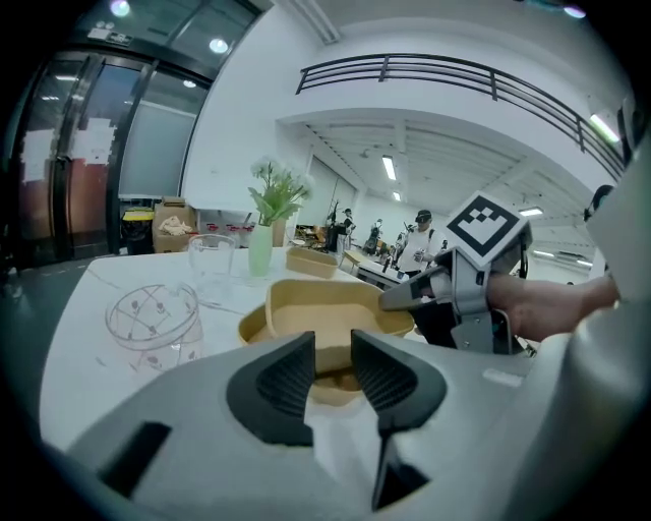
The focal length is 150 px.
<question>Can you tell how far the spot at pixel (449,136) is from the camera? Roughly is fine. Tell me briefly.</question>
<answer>Estimated at 1.6 metres.</answer>
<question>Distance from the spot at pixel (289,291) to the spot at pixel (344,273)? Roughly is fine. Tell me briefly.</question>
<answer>About 0.4 metres, straight-line.</answer>
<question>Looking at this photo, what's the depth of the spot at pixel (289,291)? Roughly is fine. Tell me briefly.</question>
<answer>0.2 metres.</answer>
